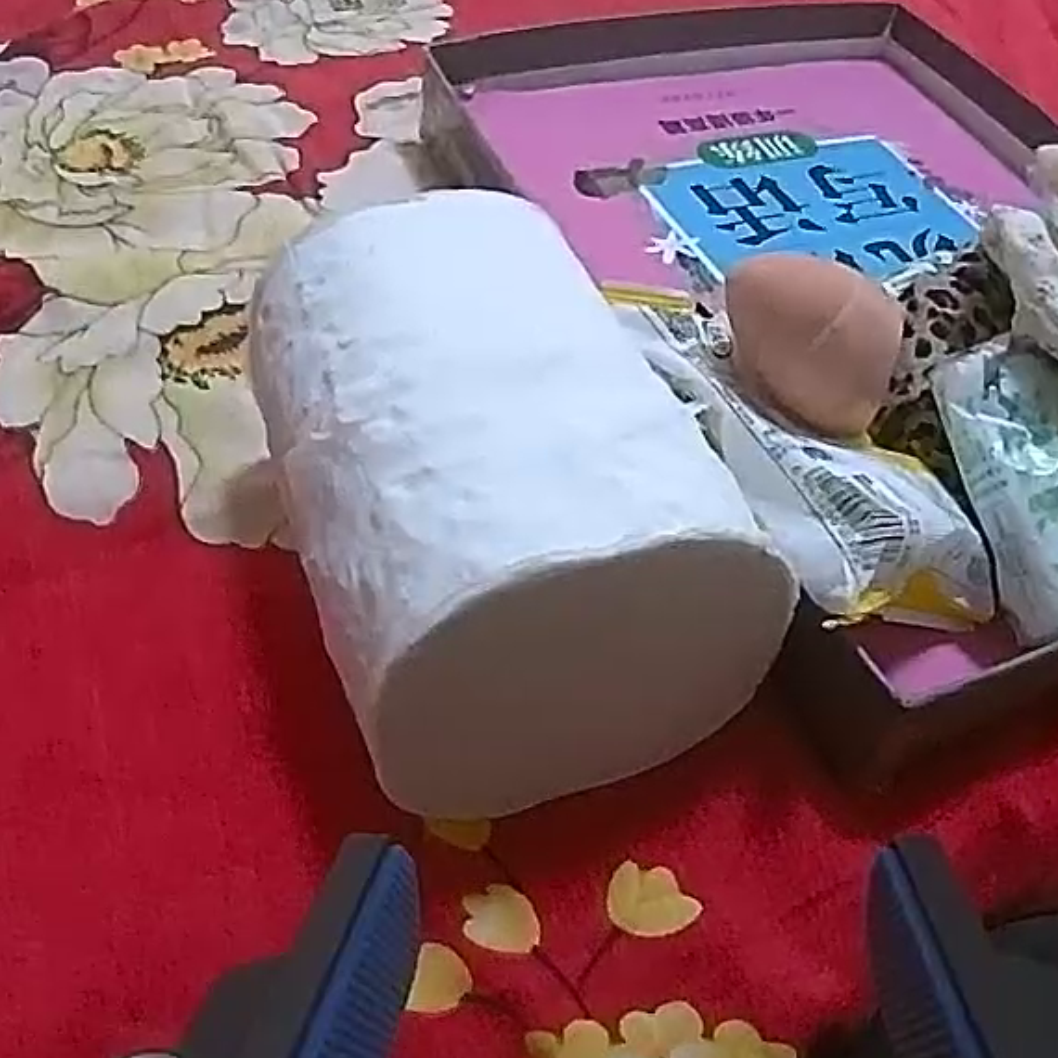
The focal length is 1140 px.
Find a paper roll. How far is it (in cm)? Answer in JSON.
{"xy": [548, 587], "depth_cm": 19.8}
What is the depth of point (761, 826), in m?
0.252
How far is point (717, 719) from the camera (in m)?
0.259
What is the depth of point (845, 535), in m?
0.237
